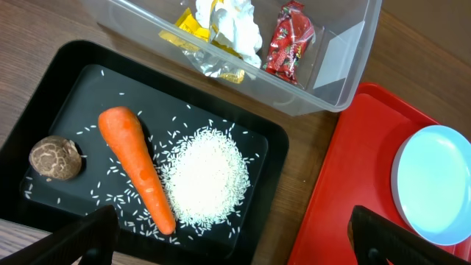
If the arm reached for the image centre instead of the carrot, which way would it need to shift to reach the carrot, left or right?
left
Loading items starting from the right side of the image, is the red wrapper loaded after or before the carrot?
before
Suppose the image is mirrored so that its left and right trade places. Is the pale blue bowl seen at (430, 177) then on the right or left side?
left
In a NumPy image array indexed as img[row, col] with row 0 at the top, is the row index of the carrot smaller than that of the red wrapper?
no
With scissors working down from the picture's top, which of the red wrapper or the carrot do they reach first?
the red wrapper
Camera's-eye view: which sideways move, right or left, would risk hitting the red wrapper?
right
